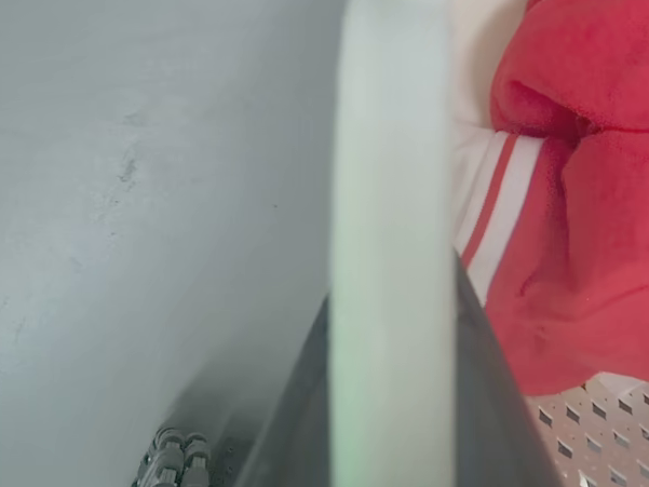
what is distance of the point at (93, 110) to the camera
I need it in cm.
Approx. 45.2 cm.
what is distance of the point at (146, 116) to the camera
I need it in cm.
Approx. 45.7 cm.
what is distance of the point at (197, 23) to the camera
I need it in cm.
Approx. 44.1 cm.
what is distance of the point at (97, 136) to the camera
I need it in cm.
Approx. 45.7 cm.
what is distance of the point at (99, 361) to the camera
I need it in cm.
Approx. 51.2 cm.
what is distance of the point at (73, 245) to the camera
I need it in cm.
Approx. 47.7 cm.
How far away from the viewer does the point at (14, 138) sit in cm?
Approx. 45.2 cm.
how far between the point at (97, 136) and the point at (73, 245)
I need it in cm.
Approx. 9.4 cm.
